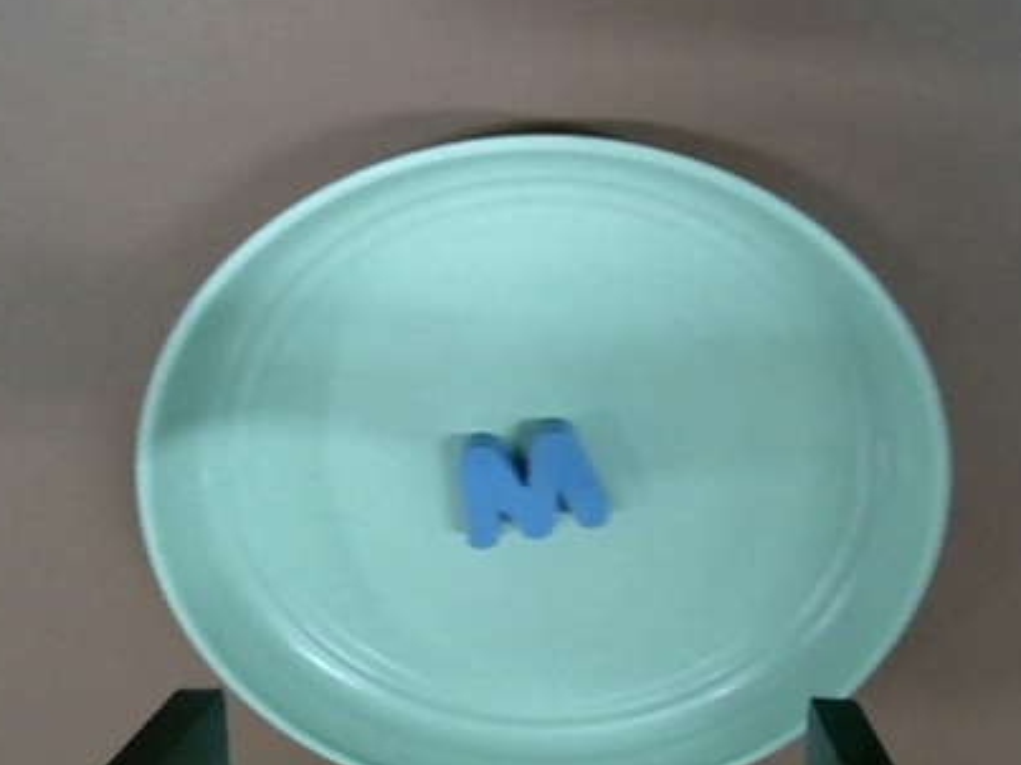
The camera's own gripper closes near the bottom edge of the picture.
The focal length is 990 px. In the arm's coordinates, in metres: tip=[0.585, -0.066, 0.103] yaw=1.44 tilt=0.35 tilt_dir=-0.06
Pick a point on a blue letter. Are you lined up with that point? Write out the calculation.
Blue letter: at (558, 480)
Where the gripper would land: (528, 455)
Gap right in the image ≈ 0.008 m
Gap up in the image ≈ -0.007 m
Image right, in the arm's axes = (cos(yaw), sin(yaw)) = (cos(1.44), sin(1.44)) = (0.130, 0.991)
Image up, in the arm's axes = (-sin(yaw), cos(yaw)) = (-0.991, 0.130)
Move = gap right × image right + gap up × image up = 0.008 × (0.130, 0.991) + (-0.007) × (-0.991, 0.130) = (0.008, 0.007) m
Target = tip + move = (0.585, -0.066) + (0.008, 0.007) = (0.593, -0.059) m
Distance to move = √(0.008² + 0.007²) = 0.011 m
Lined up (within 0.02 m)? 0.011 < 0.02, so yes
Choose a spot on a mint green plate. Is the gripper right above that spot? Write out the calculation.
Mint green plate: at (497, 282)
Where the gripper would land: (528, 455)
Gap right in the image ≈ -0.006 m
Gap up in the image ≈ 0.045 m
Image right, in the arm's axes = (cos(yaw), sin(yaw)) = (cos(1.44), sin(1.44)) = (0.130, 0.991)
Image up, in the arm's axes = (-sin(yaw), cos(yaw)) = (-0.991, 0.130)
Move = gap right × image right + gap up × image up = -0.006 × (0.130, 0.991) + 0.045 × (-0.991, 0.130) = (-0.045, 0.000) m
Target = tip + move = (0.585, -0.066) + (-0.045, 0.000) = (0.540, -0.066) m
Distance to move = √((-0.045)² + 0.000²) = 0.045 m
Lined up (within 0.02 m)? 0.045 ≥ 0.02, so no
